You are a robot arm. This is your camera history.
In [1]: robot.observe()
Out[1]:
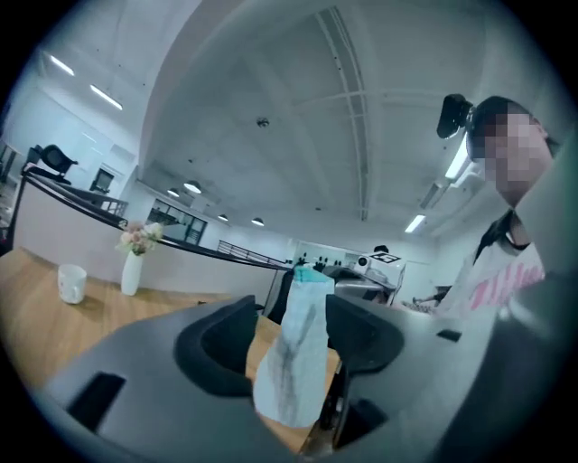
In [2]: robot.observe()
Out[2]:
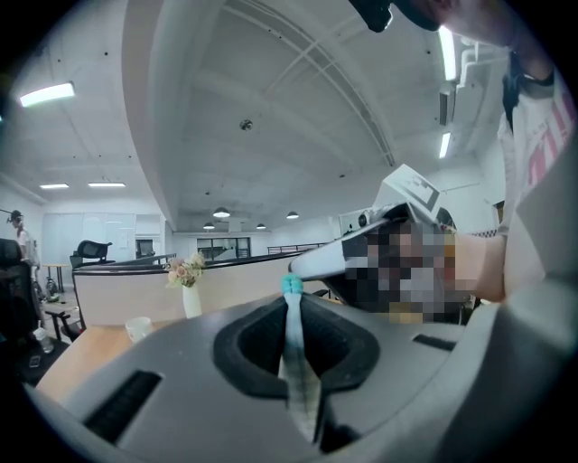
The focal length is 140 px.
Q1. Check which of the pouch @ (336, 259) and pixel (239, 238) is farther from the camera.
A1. pixel (239, 238)

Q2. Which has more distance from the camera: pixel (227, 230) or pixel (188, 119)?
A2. pixel (227, 230)

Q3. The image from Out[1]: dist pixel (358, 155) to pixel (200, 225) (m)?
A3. 6.35 metres

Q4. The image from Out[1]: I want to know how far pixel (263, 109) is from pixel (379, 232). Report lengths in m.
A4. 5.18 metres

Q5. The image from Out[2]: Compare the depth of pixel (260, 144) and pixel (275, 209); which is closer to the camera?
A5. pixel (260, 144)

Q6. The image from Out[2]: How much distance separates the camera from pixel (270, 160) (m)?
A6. 3.58 metres

